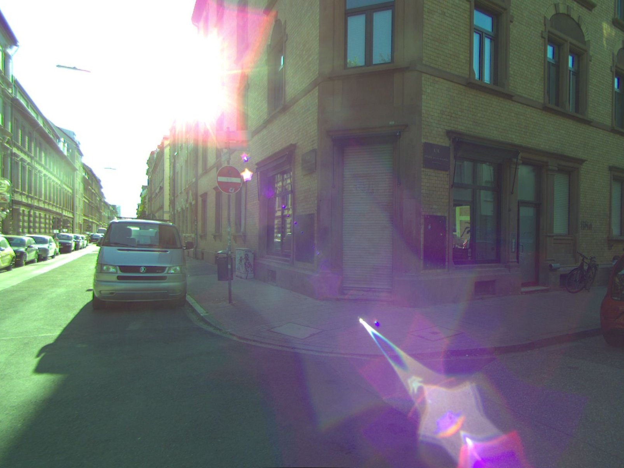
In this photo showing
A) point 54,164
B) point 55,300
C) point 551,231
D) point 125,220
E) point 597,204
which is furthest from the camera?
point 54,164

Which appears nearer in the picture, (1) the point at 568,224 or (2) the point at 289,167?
(2) the point at 289,167

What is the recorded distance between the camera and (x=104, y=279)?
7233mm

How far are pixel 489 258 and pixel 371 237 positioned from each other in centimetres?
329

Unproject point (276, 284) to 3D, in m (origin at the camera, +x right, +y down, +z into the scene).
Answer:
(-0.92, 1.24, 9.87)

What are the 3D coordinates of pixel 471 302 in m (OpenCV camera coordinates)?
(3.28, 1.34, 7.94)

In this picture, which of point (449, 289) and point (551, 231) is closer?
point (449, 289)

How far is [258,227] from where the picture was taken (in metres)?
12.4

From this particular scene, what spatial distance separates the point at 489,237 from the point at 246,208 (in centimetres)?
785

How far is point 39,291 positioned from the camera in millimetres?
9010

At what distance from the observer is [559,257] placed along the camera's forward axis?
11096mm

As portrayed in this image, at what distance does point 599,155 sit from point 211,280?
12.4 metres

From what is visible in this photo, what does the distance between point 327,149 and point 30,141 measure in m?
37.7

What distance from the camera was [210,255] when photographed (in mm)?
19004

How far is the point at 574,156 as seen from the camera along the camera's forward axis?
1125cm

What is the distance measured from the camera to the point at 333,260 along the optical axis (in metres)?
8.40

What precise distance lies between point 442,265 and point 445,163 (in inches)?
84.3

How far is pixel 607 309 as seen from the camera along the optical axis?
5.73 meters

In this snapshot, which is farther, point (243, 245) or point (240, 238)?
point (240, 238)

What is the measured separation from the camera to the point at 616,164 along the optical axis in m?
12.6

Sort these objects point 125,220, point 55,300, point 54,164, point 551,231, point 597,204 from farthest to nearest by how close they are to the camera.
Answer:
point 54,164 → point 597,204 → point 551,231 → point 125,220 → point 55,300

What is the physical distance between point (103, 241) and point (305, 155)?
466 cm

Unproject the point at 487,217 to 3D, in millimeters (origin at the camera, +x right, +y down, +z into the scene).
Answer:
(4599, -426, 10123)
